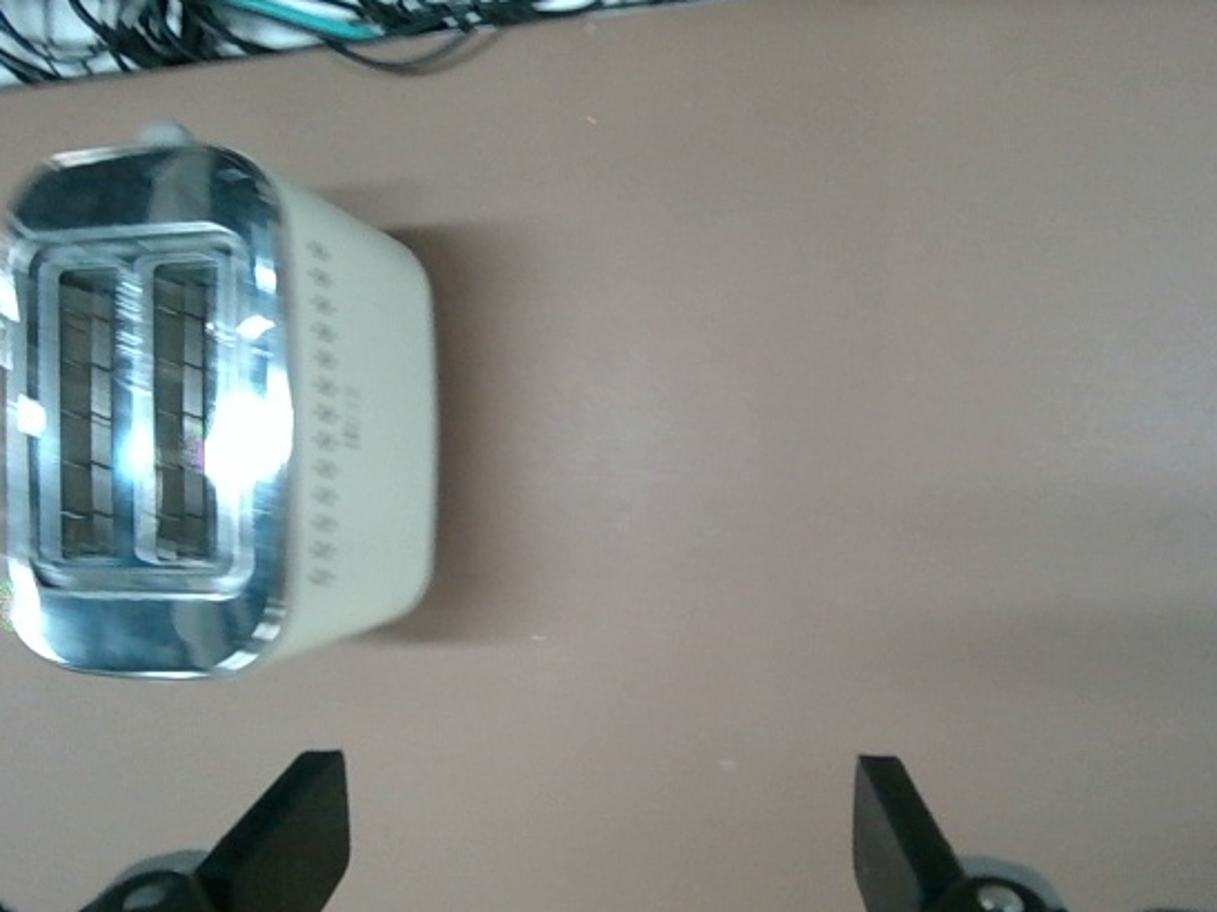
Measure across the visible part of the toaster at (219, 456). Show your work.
Physical span ≈ 25.2 cm
Edge pixels: (146, 139), (267, 662)
Span in pixels = √((267 - 146)² + (662 - 139)²) = 537 px
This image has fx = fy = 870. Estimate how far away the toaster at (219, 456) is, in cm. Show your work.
Depth = focal length · physical span / span in pixels = 870 · 25.2 / 537 = 40.8 cm
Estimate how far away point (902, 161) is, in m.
0.505
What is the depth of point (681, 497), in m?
0.529
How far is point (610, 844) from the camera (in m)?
0.538
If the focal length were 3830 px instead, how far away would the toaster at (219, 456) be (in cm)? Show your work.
Depth = focal length · physical span / span in pixels = 3830 · 25.2 / 537 = 179.7 cm
